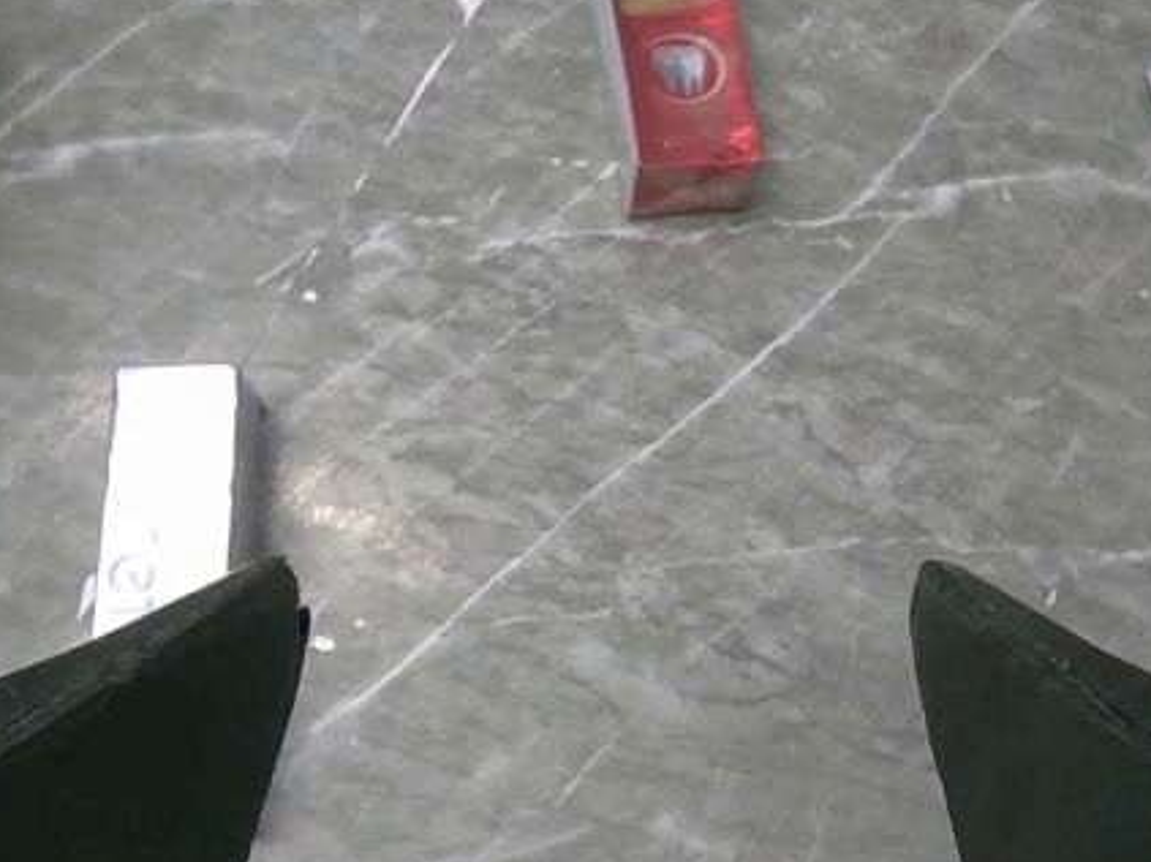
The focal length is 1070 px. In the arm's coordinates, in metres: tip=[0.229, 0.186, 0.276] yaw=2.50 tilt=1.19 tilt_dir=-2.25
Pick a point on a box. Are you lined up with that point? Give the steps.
Box: pixel (670, 14)
Going straight down, the gripper lands at: (569, 725)
Error right in the picture ≈ 0.036 m
Error up in the picture ≈ 0.291 m
Picture right, in the arm's axes = (cos(yaw), sin(yaw)) = (cos(2.50), sin(2.50)) = (-0.801, 0.598)
Picture up, in the arm's axes = (-sin(yaw), cos(yaw)) = (-0.598, -0.801)
Move = error right × picture right + error up × picture up = 0.036 × (-0.801, 0.598) + 0.291 × (-0.598, -0.801) = (-0.203, -0.212) m
New position = tip + move = (0.229, 0.186) + (-0.203, -0.212) = (0.026, -0.026) m
Distance to move = √((-0.203)² + (-0.212)²) = 0.294 m
Lined up (within 0.02 m)? 0.294 ≥ 0.02, so no
